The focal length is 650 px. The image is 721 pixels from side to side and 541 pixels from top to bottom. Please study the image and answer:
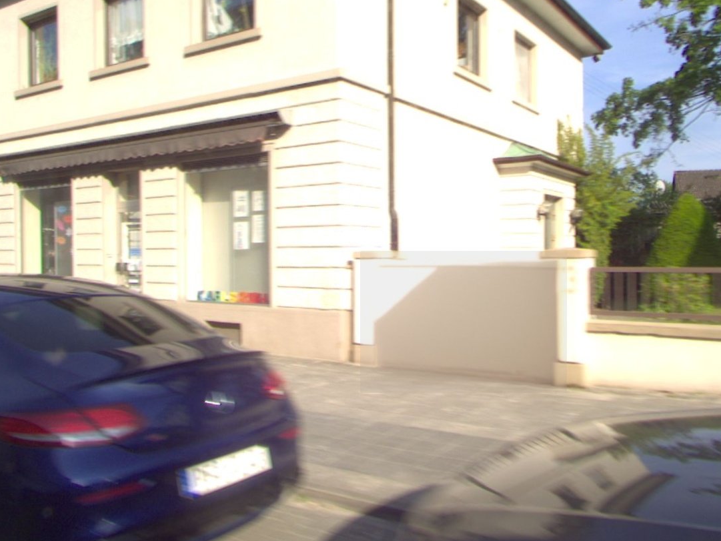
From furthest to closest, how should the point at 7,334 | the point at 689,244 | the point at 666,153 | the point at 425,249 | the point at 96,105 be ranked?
the point at 666,153, the point at 689,244, the point at 96,105, the point at 425,249, the point at 7,334

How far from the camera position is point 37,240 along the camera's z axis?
1411 centimetres

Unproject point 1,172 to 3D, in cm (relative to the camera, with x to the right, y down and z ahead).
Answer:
(-753, -199, 1398)

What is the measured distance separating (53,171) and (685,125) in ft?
55.9

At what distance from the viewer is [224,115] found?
10.1m

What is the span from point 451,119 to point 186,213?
4773 millimetres

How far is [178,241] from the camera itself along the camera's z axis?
1085 cm

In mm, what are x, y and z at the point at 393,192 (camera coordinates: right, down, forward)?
(492, -1118, 9730)

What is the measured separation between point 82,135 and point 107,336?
1015 centimetres

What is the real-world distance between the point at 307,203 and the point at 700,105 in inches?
542

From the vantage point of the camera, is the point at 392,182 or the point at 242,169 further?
the point at 242,169

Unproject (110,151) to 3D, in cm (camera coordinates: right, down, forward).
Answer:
(-430, -197, 1142)

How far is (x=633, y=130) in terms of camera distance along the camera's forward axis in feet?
60.7

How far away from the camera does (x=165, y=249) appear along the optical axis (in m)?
11.0

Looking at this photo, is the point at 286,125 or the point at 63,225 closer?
the point at 286,125

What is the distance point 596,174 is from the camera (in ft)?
49.7

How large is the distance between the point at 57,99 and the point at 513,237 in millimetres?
9243

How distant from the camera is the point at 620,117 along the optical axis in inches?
845

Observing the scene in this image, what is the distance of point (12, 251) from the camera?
545 inches

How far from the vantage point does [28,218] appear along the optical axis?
1393 cm

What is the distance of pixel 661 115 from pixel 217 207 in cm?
1287

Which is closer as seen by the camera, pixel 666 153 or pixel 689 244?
pixel 689 244

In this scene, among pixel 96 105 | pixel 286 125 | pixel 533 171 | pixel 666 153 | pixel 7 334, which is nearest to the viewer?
pixel 7 334
